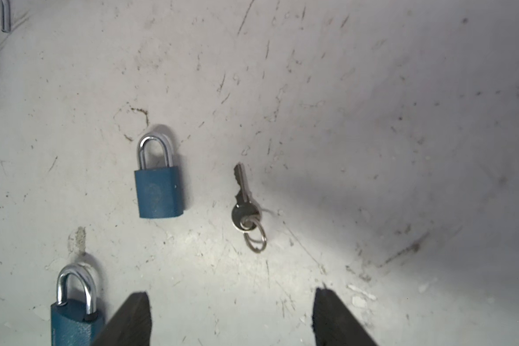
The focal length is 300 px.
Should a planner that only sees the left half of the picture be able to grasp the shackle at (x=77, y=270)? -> Yes
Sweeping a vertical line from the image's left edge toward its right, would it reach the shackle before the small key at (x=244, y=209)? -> Yes
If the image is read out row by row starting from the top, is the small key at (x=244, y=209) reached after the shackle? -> No
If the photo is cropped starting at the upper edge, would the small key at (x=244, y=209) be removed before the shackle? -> Yes
